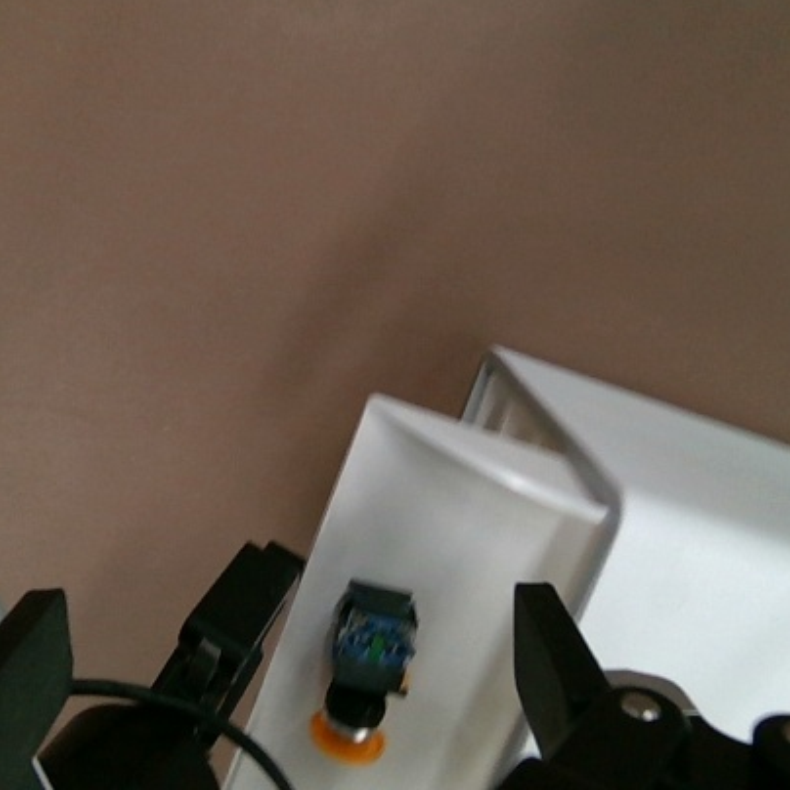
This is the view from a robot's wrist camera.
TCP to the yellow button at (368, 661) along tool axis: 7.2 inches
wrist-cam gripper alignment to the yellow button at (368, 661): Right: 1.0 inches, down: 4.9 inches
